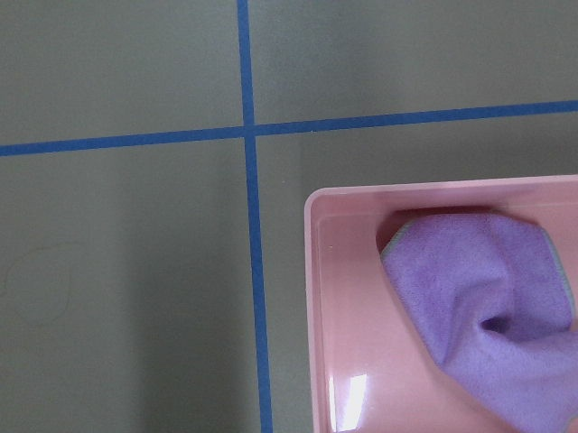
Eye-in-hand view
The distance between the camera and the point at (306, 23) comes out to 0.39 m.
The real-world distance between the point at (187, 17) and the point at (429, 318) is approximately 0.35 m.
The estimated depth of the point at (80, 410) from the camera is 0.37 m.
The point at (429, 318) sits 0.34 m from the camera.
